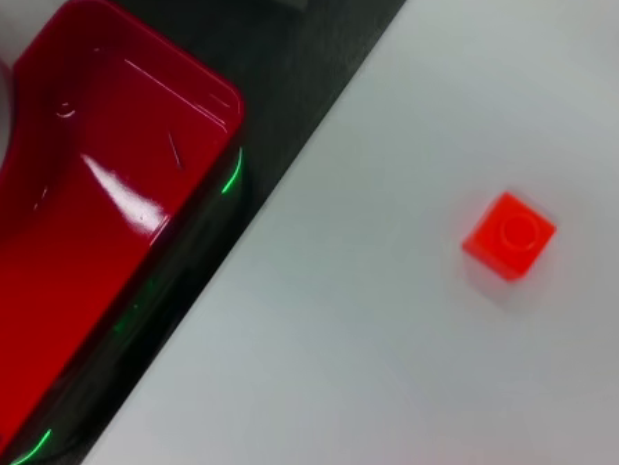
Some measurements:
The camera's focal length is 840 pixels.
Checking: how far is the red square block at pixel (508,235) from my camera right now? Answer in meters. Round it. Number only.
0.20
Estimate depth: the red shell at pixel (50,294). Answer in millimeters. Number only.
715
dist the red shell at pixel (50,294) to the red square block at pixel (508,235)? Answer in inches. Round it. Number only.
23
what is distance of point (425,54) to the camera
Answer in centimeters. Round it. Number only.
21
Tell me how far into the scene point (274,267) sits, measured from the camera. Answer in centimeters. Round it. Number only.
20
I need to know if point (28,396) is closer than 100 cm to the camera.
Yep
